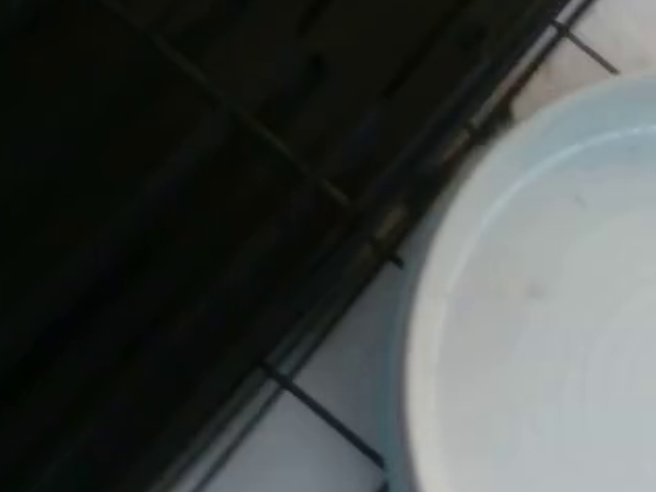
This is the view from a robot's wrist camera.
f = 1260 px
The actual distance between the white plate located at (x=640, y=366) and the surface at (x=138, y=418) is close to 15.1 centimeters.
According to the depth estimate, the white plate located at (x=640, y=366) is 38.2 centimeters from the camera.
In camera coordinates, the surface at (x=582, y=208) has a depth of 38.7 centimeters.
